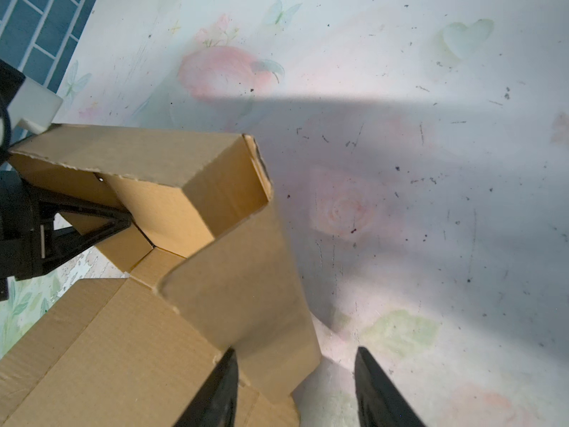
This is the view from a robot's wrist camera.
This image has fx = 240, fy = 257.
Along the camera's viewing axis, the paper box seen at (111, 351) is 20.4 cm out.
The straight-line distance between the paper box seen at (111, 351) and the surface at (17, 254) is 9.7 cm.
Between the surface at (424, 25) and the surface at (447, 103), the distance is 7.7 cm.
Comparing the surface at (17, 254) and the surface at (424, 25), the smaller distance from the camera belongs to the surface at (17, 254).
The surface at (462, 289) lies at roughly 15.3 cm from the camera.
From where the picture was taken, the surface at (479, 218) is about 15.9 cm away.
